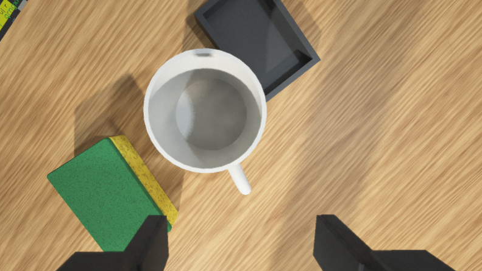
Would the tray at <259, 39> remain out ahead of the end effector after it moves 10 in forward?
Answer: No.
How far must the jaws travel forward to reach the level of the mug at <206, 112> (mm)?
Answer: Close to 135 mm.
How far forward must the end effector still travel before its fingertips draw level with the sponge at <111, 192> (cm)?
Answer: Still 9.8 cm.
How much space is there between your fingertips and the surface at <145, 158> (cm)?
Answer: The surface at <145, 158> is 16.7 cm away.
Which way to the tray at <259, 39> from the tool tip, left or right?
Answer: Easy: right.
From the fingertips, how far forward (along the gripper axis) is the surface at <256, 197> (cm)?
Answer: 13.5 cm from the fingertips.
